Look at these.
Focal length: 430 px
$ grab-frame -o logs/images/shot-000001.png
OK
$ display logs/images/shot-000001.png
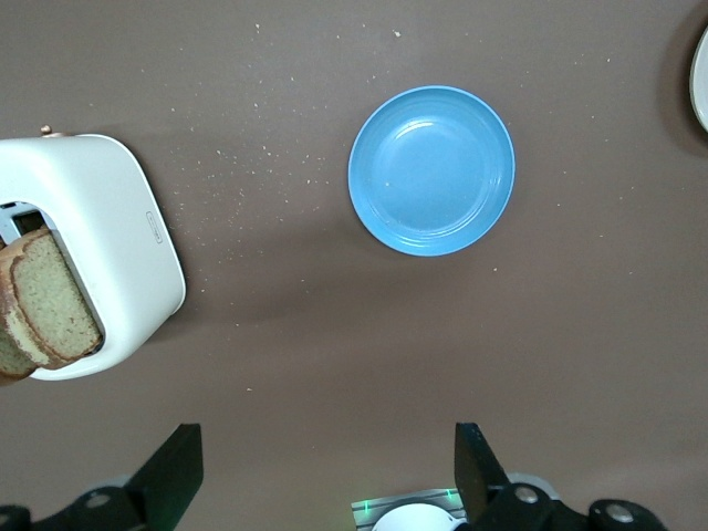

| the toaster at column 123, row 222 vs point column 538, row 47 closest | The toaster at column 123, row 222 |
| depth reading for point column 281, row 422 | 629 millimetres |
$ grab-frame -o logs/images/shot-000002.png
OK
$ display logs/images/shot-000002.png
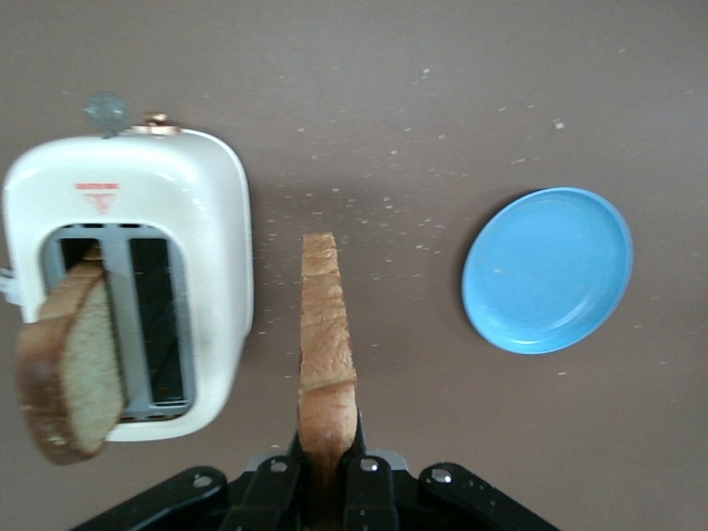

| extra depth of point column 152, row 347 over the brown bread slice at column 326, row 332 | 155 millimetres |
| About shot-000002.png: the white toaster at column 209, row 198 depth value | 281 millimetres |
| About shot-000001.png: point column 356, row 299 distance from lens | 576 millimetres |
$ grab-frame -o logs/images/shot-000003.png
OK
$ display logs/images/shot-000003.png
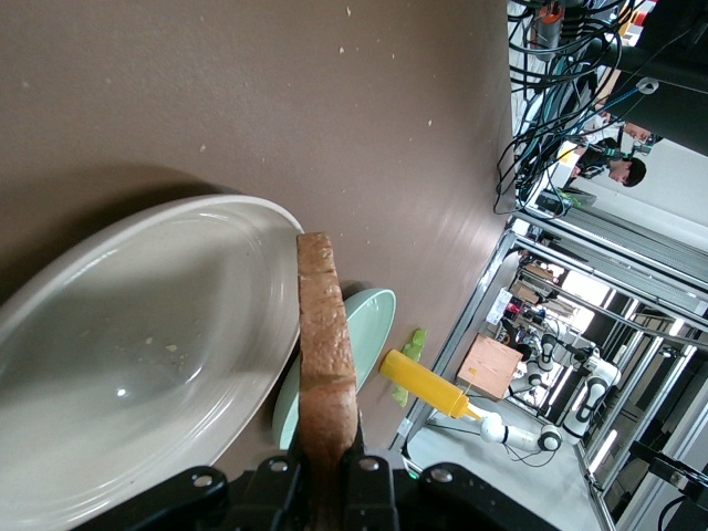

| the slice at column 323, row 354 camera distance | 141 millimetres |
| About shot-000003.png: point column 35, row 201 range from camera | 140 millimetres |
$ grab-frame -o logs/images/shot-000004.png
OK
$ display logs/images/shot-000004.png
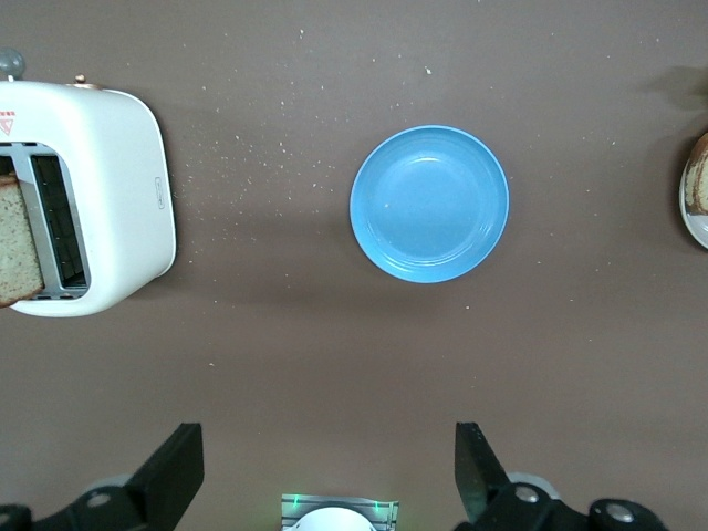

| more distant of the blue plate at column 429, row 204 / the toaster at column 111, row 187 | The blue plate |
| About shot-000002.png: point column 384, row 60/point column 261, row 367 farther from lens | Point column 261, row 367 |
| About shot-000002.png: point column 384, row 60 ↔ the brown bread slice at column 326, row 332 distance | 339 millimetres |
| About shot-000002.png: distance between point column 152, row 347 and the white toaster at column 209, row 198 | 118 millimetres |
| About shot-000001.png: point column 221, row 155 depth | 509 millimetres |
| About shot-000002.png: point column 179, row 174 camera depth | 265 millimetres |
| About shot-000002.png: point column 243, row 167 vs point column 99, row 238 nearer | Point column 99, row 238 |
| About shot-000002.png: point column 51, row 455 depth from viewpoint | 236 millimetres |
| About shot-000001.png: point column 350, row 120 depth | 505 millimetres |
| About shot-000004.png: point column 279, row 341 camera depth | 619 millimetres |
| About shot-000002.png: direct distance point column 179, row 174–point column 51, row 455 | 176 millimetres |
